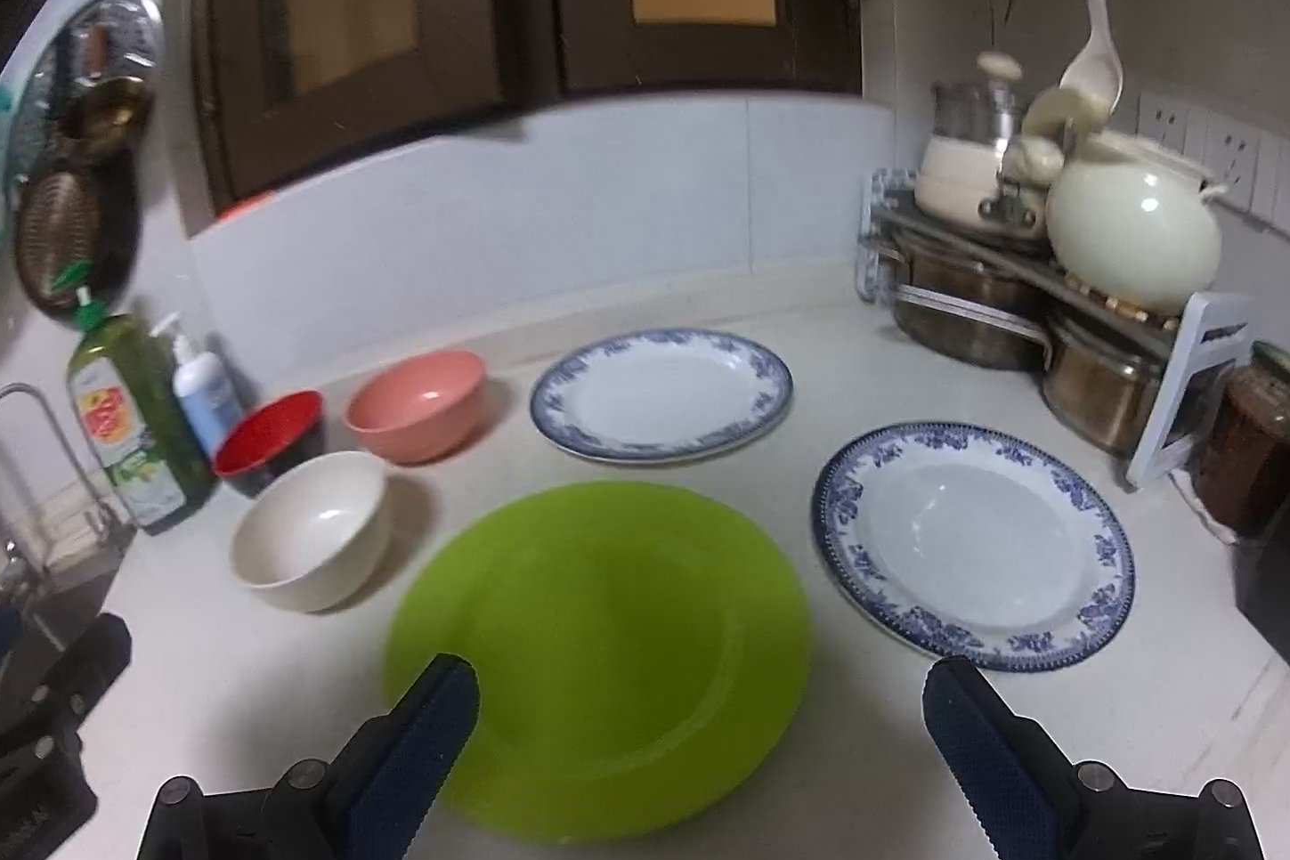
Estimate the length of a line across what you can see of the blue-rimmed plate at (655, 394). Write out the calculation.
Actual span ≈ 21.8 cm
Edges: (530, 411), (792, 379)
Span in the image = √((792 − 530)² + (411 − 379)²) = 264 px
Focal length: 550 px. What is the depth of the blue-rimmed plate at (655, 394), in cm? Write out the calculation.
Distance = focal length × actual span ÷ span in the image = 550 × 21.8 ÷ 264 = 45.4 cm
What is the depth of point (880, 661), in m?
0.26
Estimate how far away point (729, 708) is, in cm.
23.2
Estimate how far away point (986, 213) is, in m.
0.40
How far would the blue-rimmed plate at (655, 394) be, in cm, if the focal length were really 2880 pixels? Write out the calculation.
Distance = focal length × actual span ÷ span in the image = 2880 × 21.8 ÷ 264 = 237.8 cm
